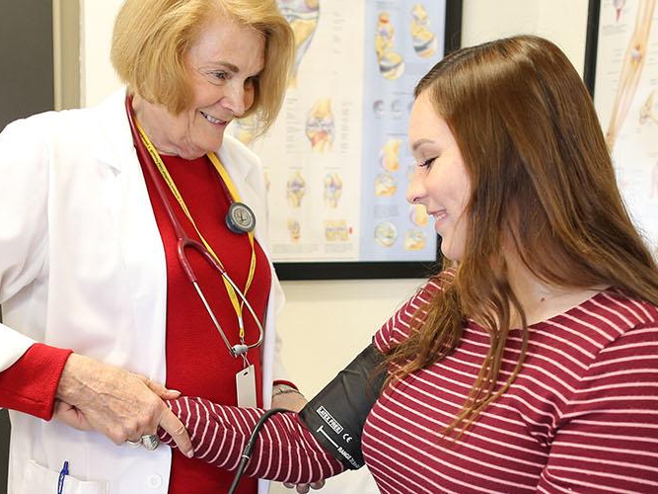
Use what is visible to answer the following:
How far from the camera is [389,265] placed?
204cm

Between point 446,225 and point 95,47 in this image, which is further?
point 95,47

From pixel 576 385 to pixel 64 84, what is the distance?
1280 millimetres

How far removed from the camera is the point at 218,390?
121cm

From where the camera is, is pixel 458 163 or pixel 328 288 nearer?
pixel 458 163

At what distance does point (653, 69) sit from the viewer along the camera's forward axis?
171cm

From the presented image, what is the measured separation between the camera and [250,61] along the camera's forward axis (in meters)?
1.20

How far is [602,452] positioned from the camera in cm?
80

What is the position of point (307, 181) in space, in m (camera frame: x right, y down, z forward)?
(-0.05, -0.15, 1.94)

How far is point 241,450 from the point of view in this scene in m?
1.11

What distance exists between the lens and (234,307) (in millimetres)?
1224

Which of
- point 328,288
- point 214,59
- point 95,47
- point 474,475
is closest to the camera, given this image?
point 474,475

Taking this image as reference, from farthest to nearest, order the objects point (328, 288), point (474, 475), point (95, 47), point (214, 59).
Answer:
1. point (328, 288)
2. point (95, 47)
3. point (214, 59)
4. point (474, 475)

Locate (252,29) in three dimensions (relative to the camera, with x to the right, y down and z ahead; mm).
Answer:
(-112, -313, 1183)

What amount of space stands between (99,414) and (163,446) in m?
0.12

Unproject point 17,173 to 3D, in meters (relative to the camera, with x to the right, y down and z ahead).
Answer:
(-0.41, -0.10, 1.07)

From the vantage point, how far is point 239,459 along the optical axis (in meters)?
1.12

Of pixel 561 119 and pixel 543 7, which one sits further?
pixel 543 7

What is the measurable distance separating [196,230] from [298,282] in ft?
2.53

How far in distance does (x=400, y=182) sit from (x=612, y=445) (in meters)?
1.27

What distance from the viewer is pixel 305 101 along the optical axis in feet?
6.24

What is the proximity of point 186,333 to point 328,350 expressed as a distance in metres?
0.90

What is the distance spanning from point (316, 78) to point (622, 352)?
122 centimetres
